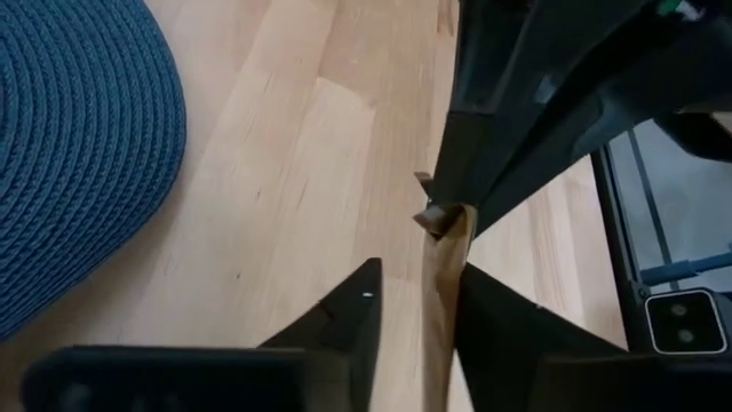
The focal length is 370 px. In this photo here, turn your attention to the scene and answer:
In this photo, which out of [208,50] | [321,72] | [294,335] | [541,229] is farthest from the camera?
[541,229]

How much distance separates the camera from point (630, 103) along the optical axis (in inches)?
3.76

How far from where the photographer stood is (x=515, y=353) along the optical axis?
0.064 metres

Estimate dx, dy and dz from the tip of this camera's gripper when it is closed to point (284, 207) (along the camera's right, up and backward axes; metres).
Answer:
(-0.059, 0.020, -0.103)

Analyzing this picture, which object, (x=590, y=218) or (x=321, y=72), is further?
(x=590, y=218)

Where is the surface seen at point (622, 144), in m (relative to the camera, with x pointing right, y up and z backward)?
(1.467, 0.379, -2.125)

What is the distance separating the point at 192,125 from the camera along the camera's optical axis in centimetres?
21.0

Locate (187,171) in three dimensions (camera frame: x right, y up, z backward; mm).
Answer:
(-98, 21, -198)

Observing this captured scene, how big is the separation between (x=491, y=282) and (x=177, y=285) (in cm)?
14.9

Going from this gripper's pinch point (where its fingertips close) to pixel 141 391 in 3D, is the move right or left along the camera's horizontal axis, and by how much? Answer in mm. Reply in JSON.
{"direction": "left", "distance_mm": 33}

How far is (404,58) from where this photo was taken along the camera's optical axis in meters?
0.314

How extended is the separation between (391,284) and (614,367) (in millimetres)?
181

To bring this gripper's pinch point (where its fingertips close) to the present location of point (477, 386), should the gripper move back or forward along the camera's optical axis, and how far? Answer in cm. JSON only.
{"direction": "back", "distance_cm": 3.0}

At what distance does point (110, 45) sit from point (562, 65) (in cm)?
22.6

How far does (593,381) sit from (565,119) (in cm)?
7.2

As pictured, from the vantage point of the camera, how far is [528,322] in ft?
0.223

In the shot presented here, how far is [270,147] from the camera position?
225 mm

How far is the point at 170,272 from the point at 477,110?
0.507 feet

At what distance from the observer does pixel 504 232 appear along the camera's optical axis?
10.96 inches

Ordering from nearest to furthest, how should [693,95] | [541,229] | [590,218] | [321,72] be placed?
[693,95] < [321,72] < [541,229] < [590,218]

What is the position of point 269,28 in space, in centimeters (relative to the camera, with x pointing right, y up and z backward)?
(-7.2, 13.0, -26.3)

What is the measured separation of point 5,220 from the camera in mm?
152

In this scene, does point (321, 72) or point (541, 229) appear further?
point (541, 229)

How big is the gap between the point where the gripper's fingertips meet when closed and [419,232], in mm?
137

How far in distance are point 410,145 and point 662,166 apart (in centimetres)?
262.8

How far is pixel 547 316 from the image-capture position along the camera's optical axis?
71 millimetres

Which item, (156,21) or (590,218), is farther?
(590,218)
